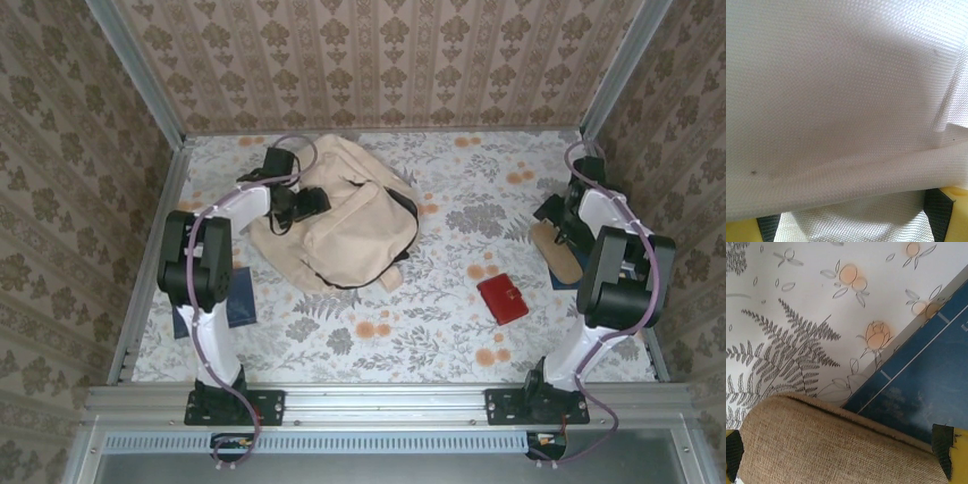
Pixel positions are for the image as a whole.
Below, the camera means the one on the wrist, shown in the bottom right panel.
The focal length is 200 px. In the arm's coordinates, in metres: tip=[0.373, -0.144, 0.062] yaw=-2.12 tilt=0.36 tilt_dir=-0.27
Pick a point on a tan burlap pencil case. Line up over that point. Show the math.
Tan burlap pencil case: at (834, 443)
Going straight down, the gripper lands at: (840, 429)
Offset right in the picture ≈ -0.003 m
Offset up in the picture ≈ -0.007 m
Picture right, in the arm's axes = (cos(yaw), sin(yaw)) = (cos(-2.12), sin(-2.12)) = (-0.522, -0.853)
Picture up, in the arm's axes = (-sin(yaw), cos(yaw)) = (0.853, -0.522)
Move = offset right · picture right + offset up · picture up = -0.003 · (-0.522, -0.853) + (-0.007) · (0.853, -0.522) = (-0.004, 0.006) m
Target = tip + move = (0.373, -0.144) + (-0.004, 0.006) = (0.369, -0.138) m
Length of the move = √((-0.004)² + 0.006²) = 0.007 m
Lined up before moving (within 0.02 m)? 0.007 < 0.02, so yes
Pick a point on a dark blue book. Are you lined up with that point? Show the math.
Dark blue book: at (945, 378)
Going straight down, the gripper lands at: (840, 429)
Offset right in the picture ≈ 0.064 m
Offset up in the picture ≈ 0.022 m
Picture right, in the arm's axes = (cos(yaw), sin(yaw)) = (cos(-2.12), sin(-2.12)) = (-0.522, -0.853)
Picture up, in the arm's axes = (-sin(yaw), cos(yaw)) = (0.853, -0.522)
Move = offset right · picture right + offset up · picture up = 0.064 · (-0.522, -0.853) + 0.022 · (0.853, -0.522) = (-0.015, -0.066) m
Target = tip + move = (0.373, -0.144) + (-0.015, -0.066) = (0.358, -0.210) m
Length of the move = √((-0.015)² + (-0.066)²) = 0.068 m
Lined up (within 0.02 m)? 0.068 ≥ 0.02, so no
